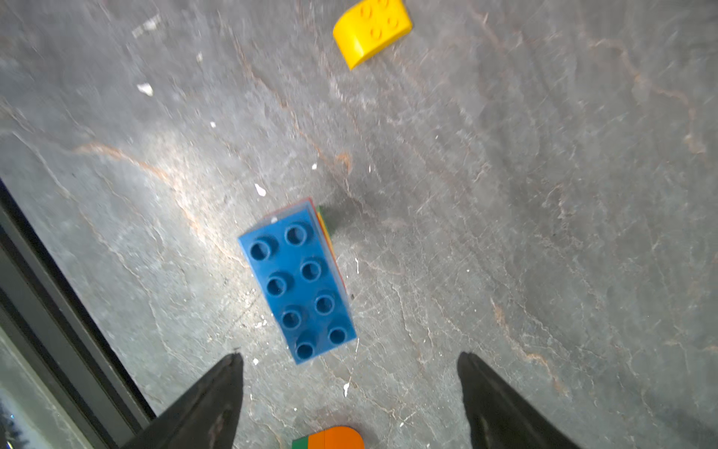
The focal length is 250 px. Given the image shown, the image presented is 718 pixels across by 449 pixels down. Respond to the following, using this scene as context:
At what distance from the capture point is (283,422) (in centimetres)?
27.9

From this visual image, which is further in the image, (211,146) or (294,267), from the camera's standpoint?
(211,146)

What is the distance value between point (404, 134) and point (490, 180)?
0.10m

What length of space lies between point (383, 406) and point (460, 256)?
18.5 cm

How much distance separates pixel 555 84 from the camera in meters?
0.25

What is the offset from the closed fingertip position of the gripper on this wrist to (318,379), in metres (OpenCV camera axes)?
(-0.037, 0.108, 0.181)

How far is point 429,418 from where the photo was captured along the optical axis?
0.998ft

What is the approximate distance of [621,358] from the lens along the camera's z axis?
12.82 inches

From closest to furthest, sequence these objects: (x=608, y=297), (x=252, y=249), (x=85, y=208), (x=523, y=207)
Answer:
(x=252, y=249) → (x=85, y=208) → (x=523, y=207) → (x=608, y=297)

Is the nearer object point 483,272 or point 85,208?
point 85,208

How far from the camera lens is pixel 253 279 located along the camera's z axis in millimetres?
247

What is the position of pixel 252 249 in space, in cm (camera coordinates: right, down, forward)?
(-4.1, 1.0, 10.5)

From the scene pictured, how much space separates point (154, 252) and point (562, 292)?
1.437ft

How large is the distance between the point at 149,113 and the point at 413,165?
235 millimetres

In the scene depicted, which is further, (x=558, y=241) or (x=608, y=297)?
(x=608, y=297)

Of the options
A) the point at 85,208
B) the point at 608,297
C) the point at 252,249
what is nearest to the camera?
the point at 252,249

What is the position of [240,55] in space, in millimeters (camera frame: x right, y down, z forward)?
(-94, -133, 212)

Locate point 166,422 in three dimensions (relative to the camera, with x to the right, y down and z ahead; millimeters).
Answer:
(-46, 46, 63)

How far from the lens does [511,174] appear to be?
0.860 feet

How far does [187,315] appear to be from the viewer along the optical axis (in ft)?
0.80

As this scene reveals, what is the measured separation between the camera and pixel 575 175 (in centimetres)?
27.2

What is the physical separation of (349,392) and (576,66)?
0.40 meters

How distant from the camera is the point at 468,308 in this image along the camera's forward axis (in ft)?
0.93

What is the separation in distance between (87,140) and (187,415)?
0.833 feet

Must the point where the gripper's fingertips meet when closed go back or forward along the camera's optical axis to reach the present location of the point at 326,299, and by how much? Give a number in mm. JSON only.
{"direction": "forward", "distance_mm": 18}

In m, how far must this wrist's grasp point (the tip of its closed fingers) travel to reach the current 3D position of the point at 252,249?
0.06

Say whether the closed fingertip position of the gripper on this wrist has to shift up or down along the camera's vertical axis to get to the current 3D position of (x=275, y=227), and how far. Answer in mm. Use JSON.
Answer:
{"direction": "up", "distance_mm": 49}
